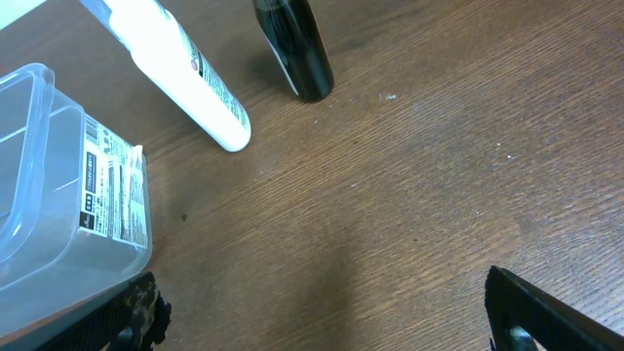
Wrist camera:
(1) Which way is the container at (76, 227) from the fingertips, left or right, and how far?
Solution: 129 mm left
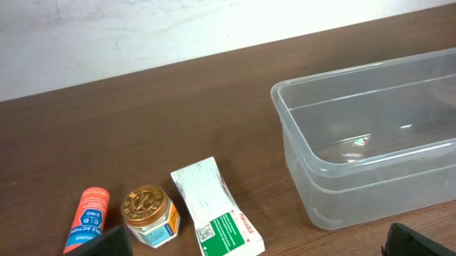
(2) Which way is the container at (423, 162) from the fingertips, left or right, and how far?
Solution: 124 mm right
